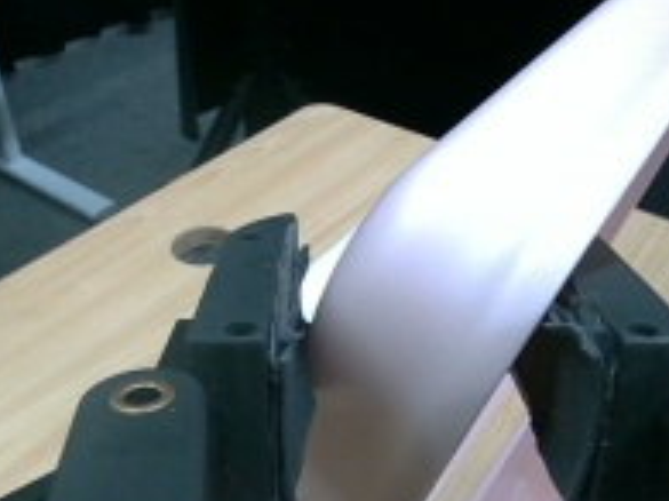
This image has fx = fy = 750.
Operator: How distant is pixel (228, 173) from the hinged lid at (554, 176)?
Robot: 57.5 centimeters
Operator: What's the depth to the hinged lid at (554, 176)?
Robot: 8.9 centimeters
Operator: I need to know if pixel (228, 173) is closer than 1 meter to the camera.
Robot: Yes
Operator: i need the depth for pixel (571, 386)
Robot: 8.6 centimeters
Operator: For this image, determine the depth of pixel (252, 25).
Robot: 146.8 centimeters
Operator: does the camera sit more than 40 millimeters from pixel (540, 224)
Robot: Yes
